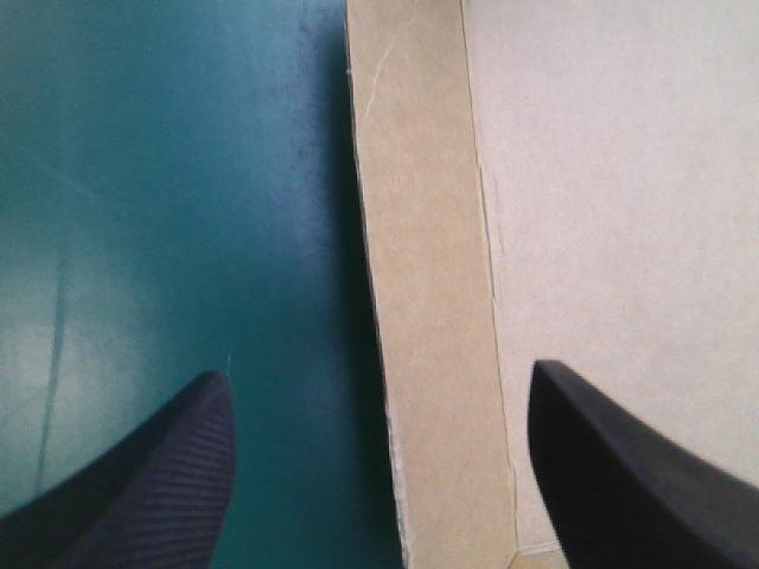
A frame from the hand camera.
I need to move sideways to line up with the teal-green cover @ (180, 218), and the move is 8.5 cm to the left.
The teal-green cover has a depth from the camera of 25.6 cm.
